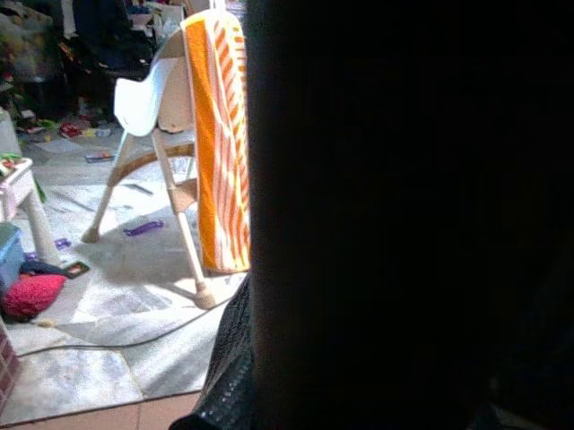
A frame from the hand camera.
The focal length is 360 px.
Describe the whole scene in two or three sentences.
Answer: A large, very dark shape blocks the right side of the view. On the left is a cluttered room with a white high chair that has an orange and white striped cloth draped over it. Various items lie scattered on the pale floor around it, including something red or pink at the left edge.
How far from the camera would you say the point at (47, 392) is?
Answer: 90.5cm.
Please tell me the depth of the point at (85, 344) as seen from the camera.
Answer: 103.1cm.
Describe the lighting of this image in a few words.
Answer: Harsh contrast, bright left, nearly black right
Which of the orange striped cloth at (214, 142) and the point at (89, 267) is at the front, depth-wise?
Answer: The orange striped cloth at (214, 142).
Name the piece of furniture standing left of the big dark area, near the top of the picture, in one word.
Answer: Chair
